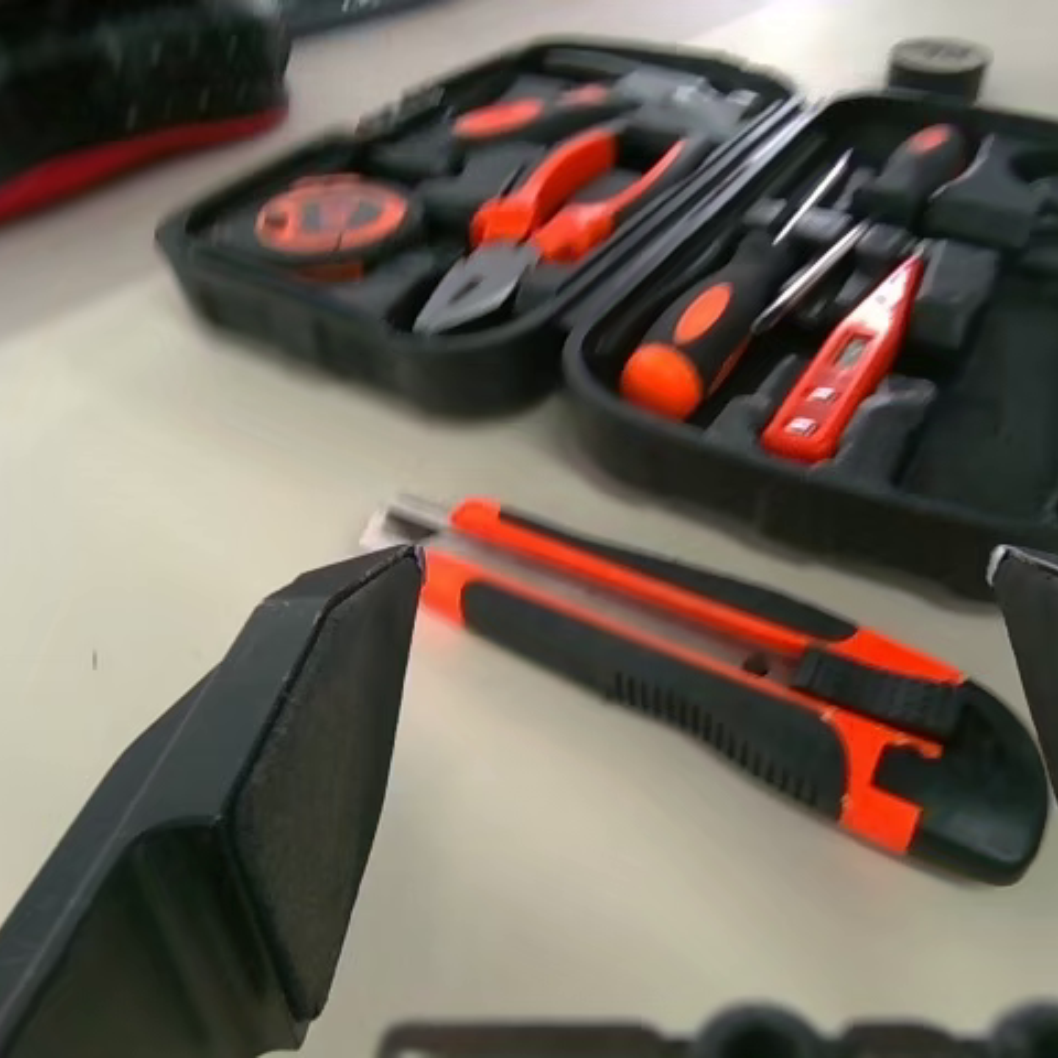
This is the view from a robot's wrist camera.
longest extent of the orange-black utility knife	13.6 cm.
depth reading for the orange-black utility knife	15.6 cm.
